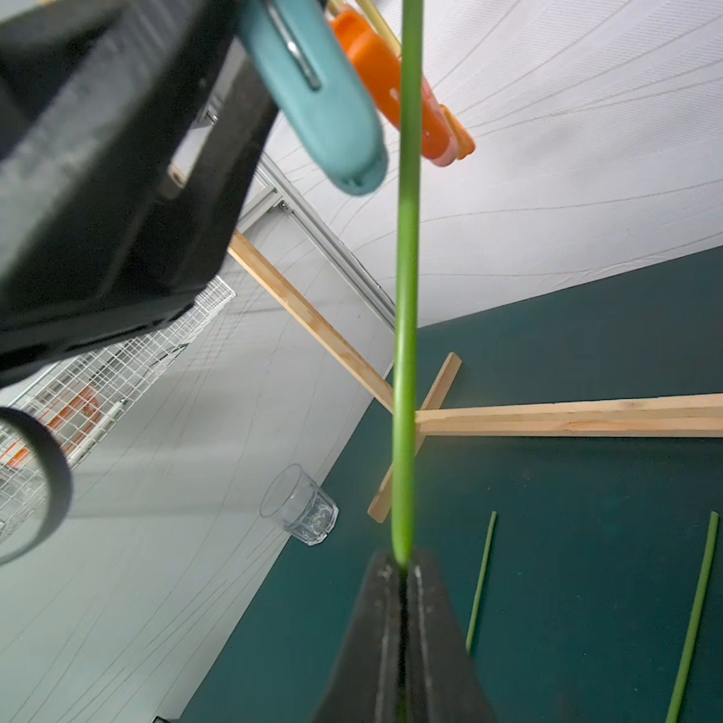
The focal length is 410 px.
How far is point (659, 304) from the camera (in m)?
0.490
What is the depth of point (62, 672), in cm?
55.6
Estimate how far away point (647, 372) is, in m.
0.434
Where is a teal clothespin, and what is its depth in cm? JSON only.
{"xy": [304, 69], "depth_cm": 7.1}
